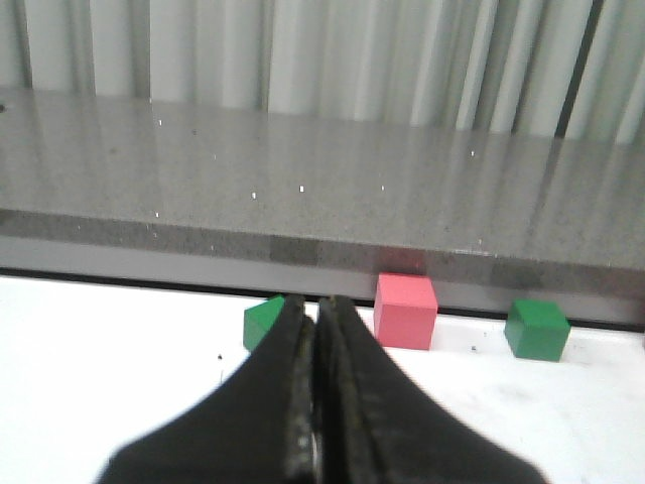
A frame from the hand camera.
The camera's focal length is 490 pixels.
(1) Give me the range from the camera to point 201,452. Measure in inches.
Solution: roughly 2.3 in
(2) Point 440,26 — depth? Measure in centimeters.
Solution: roughly 104.8 cm
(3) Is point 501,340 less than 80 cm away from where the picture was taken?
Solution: yes
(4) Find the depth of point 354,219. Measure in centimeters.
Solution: roughly 63.0 cm
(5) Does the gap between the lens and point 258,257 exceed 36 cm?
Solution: yes
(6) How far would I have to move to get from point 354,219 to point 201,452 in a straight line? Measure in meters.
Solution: roughly 0.575 m
